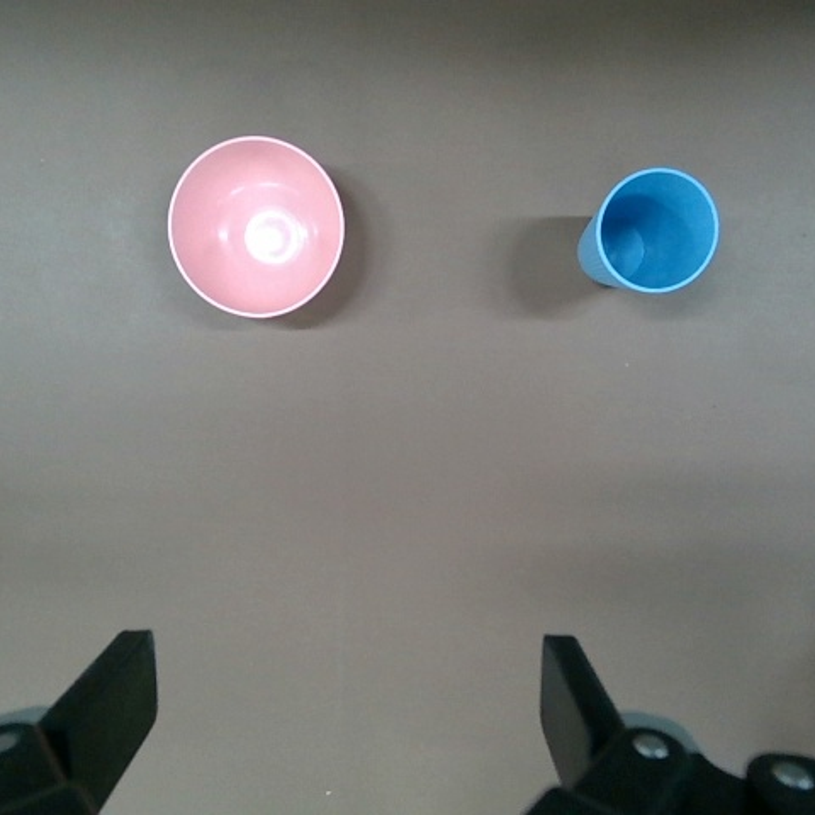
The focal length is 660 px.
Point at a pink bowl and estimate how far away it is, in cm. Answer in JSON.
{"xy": [255, 219], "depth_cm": 54.3}
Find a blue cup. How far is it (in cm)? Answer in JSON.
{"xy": [649, 241], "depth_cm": 53.4}
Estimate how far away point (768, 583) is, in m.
0.572
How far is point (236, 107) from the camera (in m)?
0.544
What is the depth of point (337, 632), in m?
0.585
